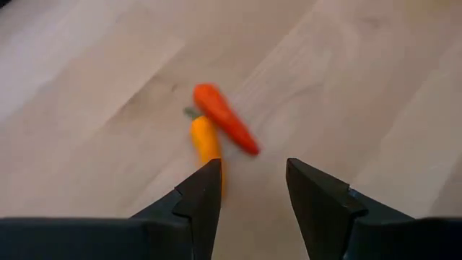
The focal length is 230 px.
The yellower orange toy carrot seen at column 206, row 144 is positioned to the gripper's left.
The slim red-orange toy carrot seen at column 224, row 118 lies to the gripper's left.
